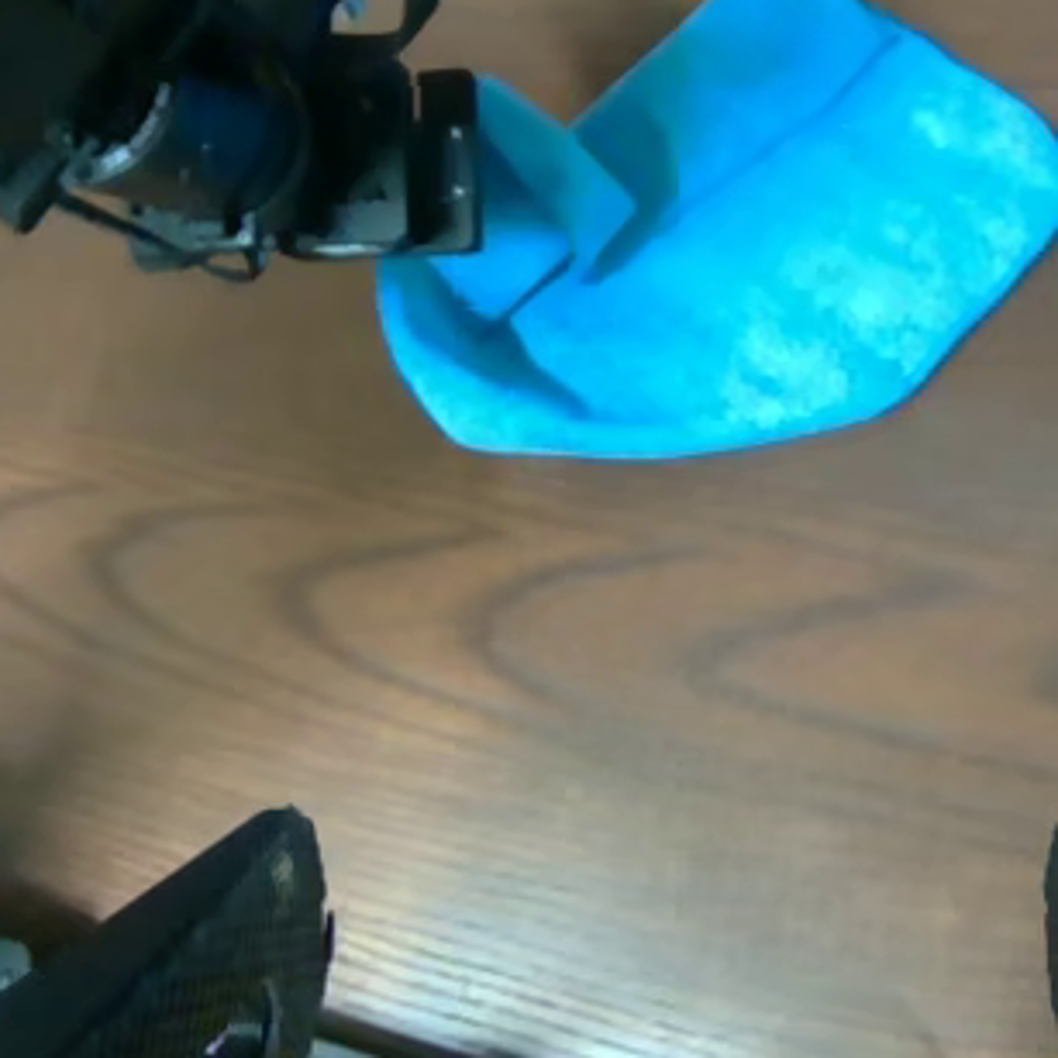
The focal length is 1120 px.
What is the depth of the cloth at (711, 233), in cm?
47.8
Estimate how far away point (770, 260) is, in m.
0.49
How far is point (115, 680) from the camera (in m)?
0.52
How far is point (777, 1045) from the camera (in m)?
0.39
